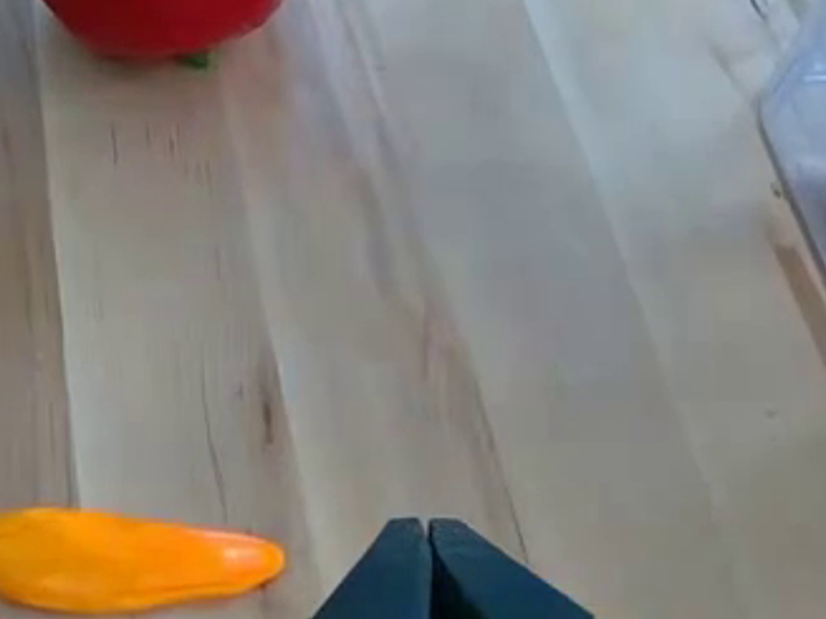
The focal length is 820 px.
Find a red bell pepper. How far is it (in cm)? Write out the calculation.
Position in the image: (147, 6)
Edge pixels: (51, 8), (276, 8)
Span in pixels = 276 - 51 = 225 px
True span: about 5.1 cm
Depth = focal length * true span / span in pixels = 820 * 5.1 / 225 = 18.6 cm
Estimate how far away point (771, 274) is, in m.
0.21
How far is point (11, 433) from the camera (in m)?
0.17
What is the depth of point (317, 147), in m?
0.20
